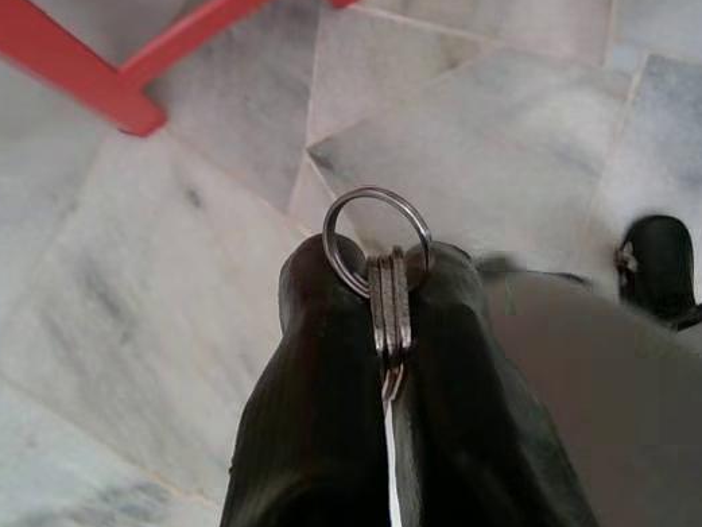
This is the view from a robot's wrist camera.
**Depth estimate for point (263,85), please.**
61.7 centimeters

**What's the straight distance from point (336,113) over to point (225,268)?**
22.0 centimeters

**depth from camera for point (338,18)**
60.3 centimeters

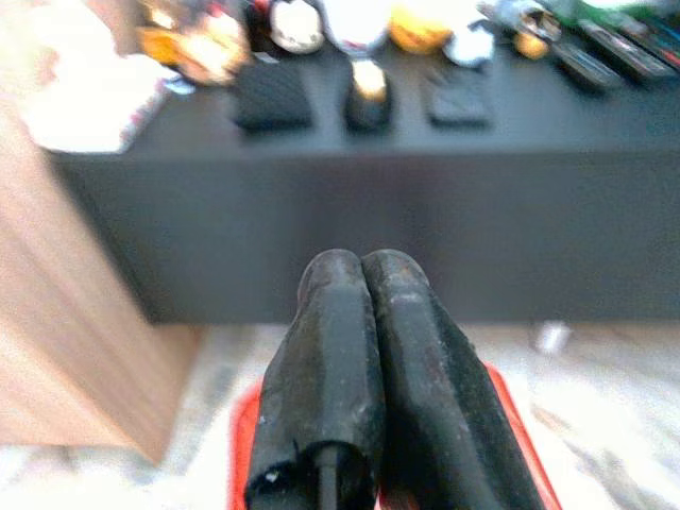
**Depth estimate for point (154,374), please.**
77.2 centimeters

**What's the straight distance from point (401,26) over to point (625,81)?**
32.7 centimeters

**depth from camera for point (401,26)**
67.4 centimeters

